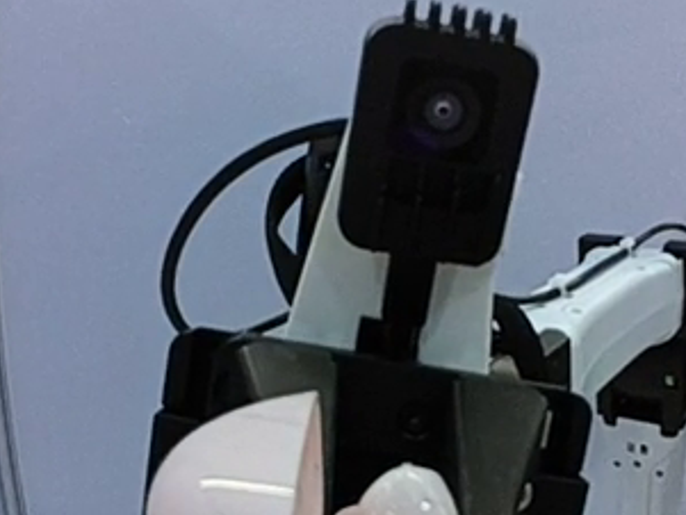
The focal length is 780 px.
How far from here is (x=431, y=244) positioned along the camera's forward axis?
16.2 cm

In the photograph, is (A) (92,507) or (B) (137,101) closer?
(B) (137,101)

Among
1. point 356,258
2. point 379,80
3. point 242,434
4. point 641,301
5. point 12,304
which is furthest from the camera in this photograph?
point 12,304

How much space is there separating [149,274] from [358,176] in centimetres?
77.1

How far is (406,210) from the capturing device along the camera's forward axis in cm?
15.9

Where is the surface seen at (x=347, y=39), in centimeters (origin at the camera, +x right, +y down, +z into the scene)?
(0.3, -23.6, 82.0)

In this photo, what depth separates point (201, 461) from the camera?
0.245 ft

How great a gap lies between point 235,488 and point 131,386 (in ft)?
2.913

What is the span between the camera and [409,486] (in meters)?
0.086

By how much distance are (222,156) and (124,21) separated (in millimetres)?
208

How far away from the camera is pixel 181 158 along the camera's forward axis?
2.858 ft

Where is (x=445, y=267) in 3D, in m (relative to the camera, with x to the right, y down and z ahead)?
(0.023, 0.002, 0.175)

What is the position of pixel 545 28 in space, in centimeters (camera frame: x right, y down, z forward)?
(21.0, -24.4, 77.7)

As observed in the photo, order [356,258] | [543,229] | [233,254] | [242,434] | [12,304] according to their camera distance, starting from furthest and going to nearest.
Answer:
[12,304] > [233,254] > [543,229] > [356,258] > [242,434]

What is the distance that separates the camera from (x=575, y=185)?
0.787m

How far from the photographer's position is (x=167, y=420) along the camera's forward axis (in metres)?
0.171

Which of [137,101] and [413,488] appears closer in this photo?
[413,488]

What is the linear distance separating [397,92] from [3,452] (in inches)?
37.93

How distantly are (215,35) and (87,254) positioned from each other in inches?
11.80

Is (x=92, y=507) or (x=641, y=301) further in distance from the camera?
(x=92, y=507)

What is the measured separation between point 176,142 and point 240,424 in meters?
0.821

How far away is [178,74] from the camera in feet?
2.827

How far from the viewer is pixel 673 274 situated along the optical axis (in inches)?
17.70
